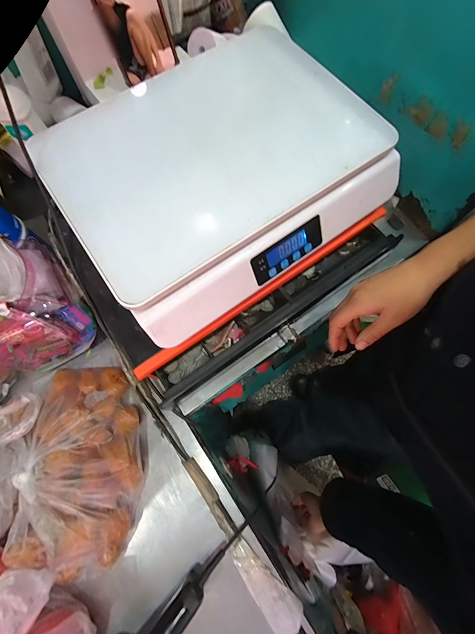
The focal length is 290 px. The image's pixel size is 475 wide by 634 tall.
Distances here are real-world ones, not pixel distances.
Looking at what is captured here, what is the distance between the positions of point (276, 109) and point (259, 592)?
1.946ft

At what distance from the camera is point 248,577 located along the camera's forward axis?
1.189 feet

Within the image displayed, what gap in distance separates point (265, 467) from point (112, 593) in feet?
1.157

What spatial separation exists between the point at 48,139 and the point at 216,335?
306 millimetres

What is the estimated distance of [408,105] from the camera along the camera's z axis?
419 mm

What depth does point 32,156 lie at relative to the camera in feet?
1.033

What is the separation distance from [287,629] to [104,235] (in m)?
0.516

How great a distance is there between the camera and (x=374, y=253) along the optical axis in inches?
16.32

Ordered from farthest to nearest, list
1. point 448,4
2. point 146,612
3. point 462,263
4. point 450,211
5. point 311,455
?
point 311,455
point 450,211
point 146,612
point 448,4
point 462,263

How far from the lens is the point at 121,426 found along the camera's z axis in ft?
1.260

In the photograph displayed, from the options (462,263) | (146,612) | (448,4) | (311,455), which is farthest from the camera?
(311,455)

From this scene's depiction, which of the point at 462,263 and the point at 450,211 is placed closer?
the point at 462,263

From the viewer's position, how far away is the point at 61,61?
16.09 inches

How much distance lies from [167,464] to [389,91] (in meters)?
0.629

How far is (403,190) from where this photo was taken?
0.498 m

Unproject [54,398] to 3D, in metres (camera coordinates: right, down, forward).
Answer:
(-0.241, 0.108, 0.383)

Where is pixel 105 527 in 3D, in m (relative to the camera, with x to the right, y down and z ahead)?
(-0.162, 0.257, 0.355)

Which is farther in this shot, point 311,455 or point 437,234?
point 311,455

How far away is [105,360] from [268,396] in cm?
91.2

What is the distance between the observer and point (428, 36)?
0.363m

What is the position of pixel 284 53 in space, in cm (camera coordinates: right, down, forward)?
(6.0, -33.7, 37.2)

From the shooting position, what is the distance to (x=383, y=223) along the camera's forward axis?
0.515 meters

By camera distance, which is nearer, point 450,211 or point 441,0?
point 441,0
